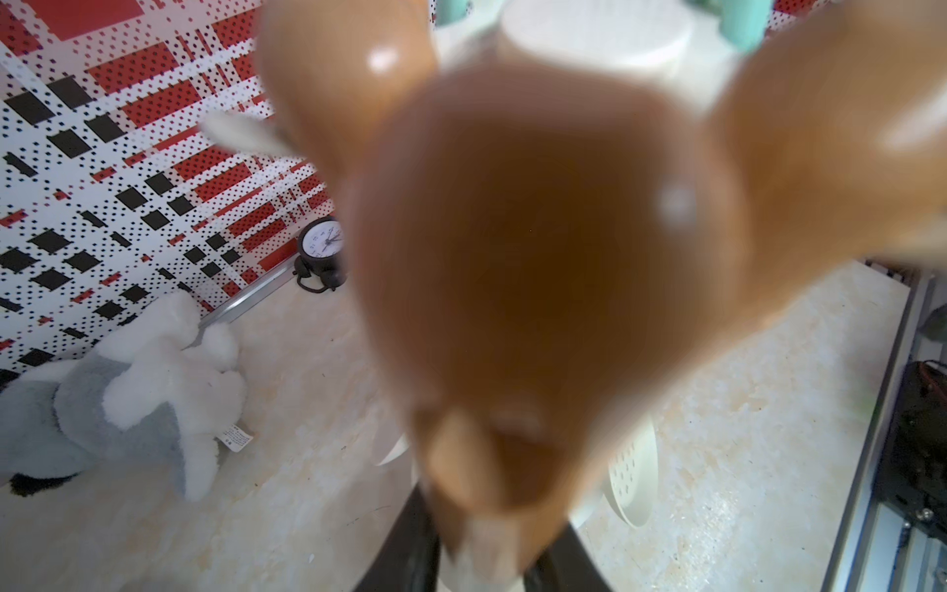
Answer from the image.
Operator: For alignment with the plush toy, what lateral step should the arm take? Use a full sentence.
Robot: To be in line with the plush toy, the fingertips should slide 32 centimetres to the left.
Operator: How far forward of the tool tip is the plush toy, along the tool axis? Use a full sentence.
Robot: The approach-axis offset between the TCP and the plush toy is 17 centimetres.
